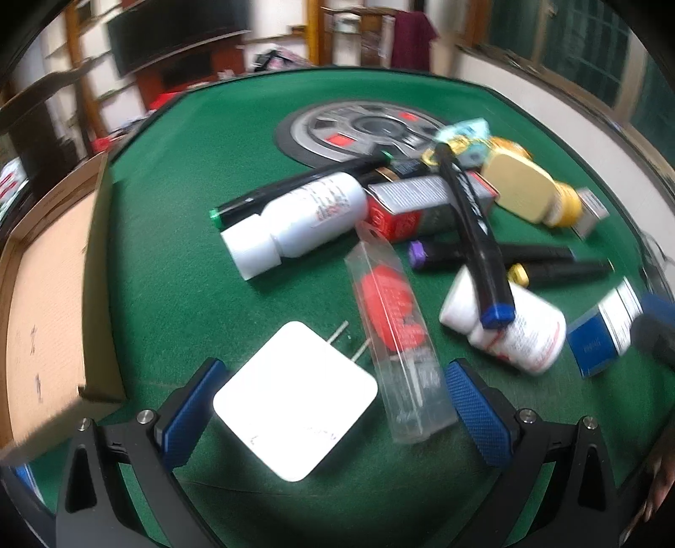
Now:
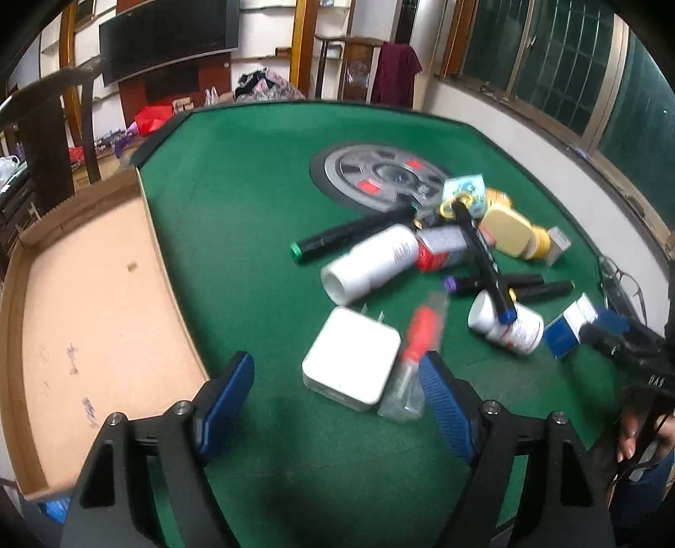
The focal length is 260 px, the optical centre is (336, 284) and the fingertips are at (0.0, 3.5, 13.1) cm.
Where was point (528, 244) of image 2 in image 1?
[550, 205]
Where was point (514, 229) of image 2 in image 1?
[529, 183]
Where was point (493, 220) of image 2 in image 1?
[500, 170]
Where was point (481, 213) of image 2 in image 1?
[480, 159]
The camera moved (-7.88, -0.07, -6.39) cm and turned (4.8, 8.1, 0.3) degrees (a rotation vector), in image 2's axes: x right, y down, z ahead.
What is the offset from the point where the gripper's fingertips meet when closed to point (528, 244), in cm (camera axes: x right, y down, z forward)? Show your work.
Same point in image 1: (550, 205)
Lens distortion: too large to triangulate
Depth by eye ≈ 22.6 cm
Right of the camera ≈ 21.1 cm
Down from the camera ≈ -4.3 cm
Offset = (right, down, depth) - fingertips = (21.1, -4.3, 22.6) - (0.0, 3.5, 13.1) = (21.1, -7.8, 9.5) cm
Is that point where the fingertips would close? no
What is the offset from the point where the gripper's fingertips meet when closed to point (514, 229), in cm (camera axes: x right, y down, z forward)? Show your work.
Same point in image 1: (529, 183)
Lens distortion: too large to triangulate
Depth by eye ≈ 22.6 cm
Right of the camera ≈ 19.0 cm
Down from the camera ≈ -5.8 cm
Offset = (right, down, depth) - fingertips = (19.0, -5.8, 22.6) - (0.0, 3.5, 13.1) = (19.0, -9.3, 9.5) cm
Is that point where the fingertips would close? no
